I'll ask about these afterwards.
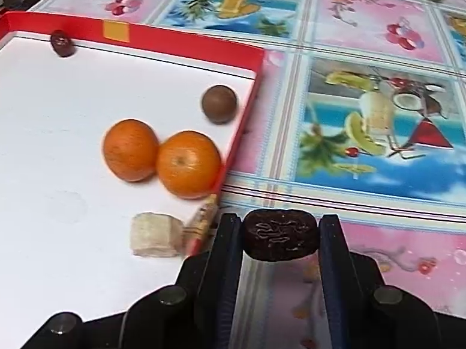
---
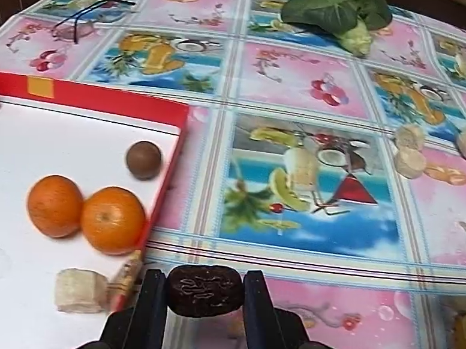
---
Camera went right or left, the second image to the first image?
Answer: left
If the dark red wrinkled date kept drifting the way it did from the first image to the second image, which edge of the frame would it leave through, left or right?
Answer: left
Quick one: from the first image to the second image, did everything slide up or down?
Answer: down
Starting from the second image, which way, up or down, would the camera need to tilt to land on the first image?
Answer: down
